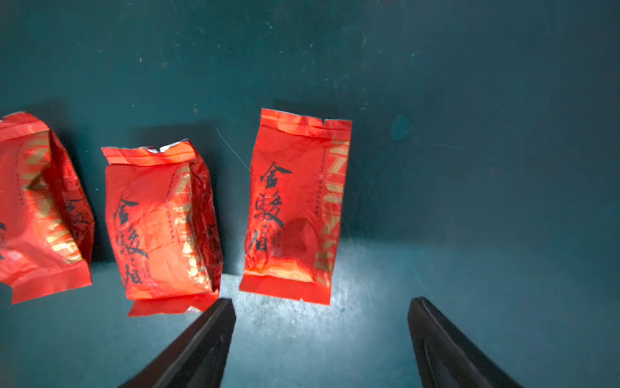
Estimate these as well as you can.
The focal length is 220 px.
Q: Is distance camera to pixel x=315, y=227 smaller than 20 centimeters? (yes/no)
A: Yes
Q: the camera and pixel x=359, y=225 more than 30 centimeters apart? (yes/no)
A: No
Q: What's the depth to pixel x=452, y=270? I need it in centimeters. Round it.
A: 15 centimeters.
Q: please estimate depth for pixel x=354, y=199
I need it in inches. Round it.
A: It's about 6 inches away.
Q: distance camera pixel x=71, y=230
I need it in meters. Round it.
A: 0.14 meters or so.
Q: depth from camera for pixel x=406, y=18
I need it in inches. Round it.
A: About 5 inches from the camera.
